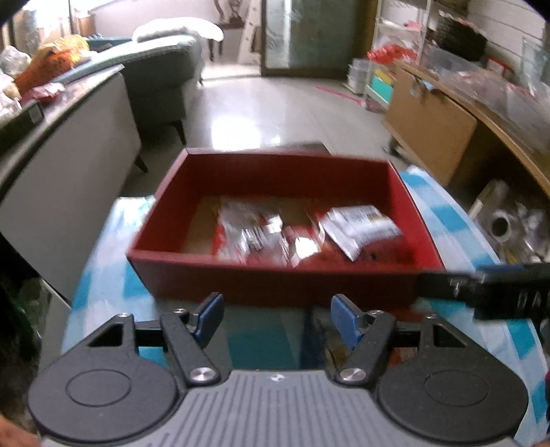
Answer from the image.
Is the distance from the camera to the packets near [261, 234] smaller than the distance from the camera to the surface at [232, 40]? yep
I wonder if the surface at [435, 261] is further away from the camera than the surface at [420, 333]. yep
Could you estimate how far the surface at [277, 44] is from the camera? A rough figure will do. about 1445 mm
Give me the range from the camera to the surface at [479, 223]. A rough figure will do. about 425 mm
